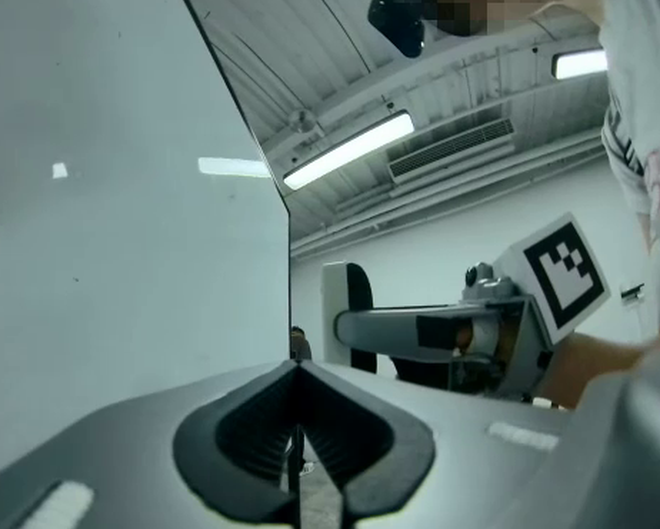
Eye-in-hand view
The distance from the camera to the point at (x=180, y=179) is 24 centimetres.
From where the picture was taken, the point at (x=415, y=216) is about 231 centimetres away.
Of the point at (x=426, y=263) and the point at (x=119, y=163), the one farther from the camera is the point at (x=426, y=263).
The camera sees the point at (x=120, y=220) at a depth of 15 centimetres.
